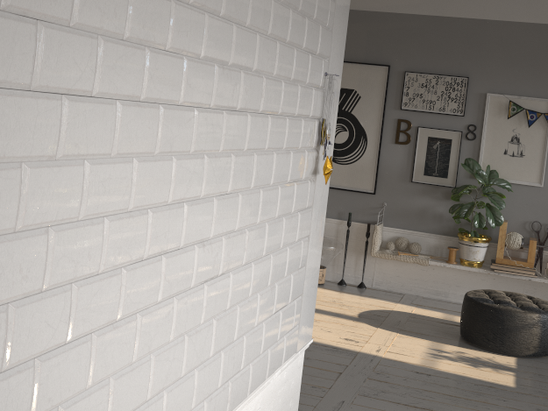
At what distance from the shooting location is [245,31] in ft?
7.11

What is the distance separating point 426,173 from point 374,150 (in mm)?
533

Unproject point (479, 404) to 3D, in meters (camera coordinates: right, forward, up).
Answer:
(1.20, 4.61, -1.16)

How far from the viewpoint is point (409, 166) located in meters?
7.26

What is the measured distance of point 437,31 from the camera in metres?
7.07

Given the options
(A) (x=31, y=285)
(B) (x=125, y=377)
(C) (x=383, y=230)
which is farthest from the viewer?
(C) (x=383, y=230)

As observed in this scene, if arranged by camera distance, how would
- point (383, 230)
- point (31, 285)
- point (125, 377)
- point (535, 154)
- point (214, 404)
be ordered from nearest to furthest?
point (31, 285) < point (125, 377) < point (214, 404) < point (535, 154) < point (383, 230)

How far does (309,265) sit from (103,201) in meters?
1.75

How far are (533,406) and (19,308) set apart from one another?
3972mm

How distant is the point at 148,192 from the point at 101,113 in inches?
11.4

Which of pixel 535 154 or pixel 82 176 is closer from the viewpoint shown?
pixel 82 176

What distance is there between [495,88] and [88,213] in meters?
6.02

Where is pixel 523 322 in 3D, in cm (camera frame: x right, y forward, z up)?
(179, 558, -84)

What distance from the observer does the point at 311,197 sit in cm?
311

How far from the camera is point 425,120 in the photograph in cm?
718

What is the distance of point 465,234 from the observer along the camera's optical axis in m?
7.05

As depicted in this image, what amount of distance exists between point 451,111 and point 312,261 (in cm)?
423

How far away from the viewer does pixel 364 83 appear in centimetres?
731

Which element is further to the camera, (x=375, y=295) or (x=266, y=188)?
(x=375, y=295)

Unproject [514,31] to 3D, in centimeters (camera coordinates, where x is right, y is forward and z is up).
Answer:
(218, 686, 158)

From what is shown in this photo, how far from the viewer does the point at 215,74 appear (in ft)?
6.63

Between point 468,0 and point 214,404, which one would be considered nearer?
point 214,404

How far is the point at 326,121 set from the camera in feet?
10.4
